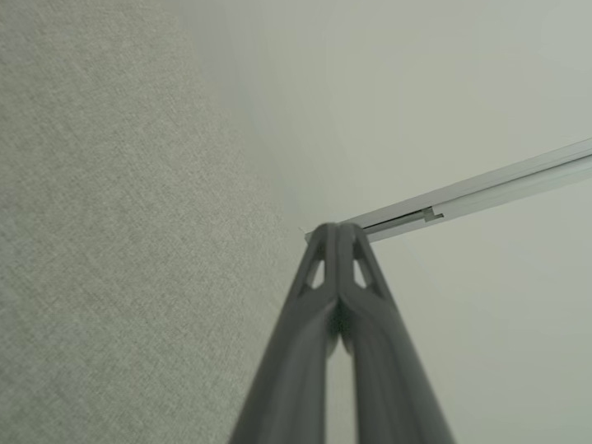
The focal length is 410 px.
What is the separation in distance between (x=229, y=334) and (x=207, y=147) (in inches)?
5.73

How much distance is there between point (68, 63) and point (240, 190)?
0.514 feet

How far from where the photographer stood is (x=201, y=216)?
0.287 m

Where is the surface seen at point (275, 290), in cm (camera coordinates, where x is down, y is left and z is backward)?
(5.7, 1.6, -34.2)

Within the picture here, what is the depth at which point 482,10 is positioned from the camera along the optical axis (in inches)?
18.94

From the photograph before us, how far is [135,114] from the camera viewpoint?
26.4cm

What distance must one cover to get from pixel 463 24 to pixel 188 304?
484 millimetres

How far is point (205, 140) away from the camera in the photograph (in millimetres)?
329

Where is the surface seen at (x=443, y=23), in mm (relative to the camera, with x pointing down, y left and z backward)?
(-262, -194, -500)

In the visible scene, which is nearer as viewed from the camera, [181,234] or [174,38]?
[181,234]

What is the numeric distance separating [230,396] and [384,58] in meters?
0.466

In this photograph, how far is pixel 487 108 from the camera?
53.5 centimetres

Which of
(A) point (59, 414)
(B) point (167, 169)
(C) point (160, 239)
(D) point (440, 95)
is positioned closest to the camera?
(A) point (59, 414)

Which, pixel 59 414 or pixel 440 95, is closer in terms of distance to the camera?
pixel 59 414

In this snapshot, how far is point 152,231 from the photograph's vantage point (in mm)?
243

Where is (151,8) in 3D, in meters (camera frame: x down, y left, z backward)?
(-0.169, 0.114, -0.328)

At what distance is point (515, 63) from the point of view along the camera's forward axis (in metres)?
0.499

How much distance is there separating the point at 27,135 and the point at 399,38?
18.36 inches

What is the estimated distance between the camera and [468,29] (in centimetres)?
49.5

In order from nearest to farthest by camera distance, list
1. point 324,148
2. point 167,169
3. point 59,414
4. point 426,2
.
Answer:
point 59,414 < point 167,169 < point 426,2 < point 324,148

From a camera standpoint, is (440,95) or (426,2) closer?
(426,2)

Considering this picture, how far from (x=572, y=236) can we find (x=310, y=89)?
1.518 ft

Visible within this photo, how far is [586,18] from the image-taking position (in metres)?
0.452
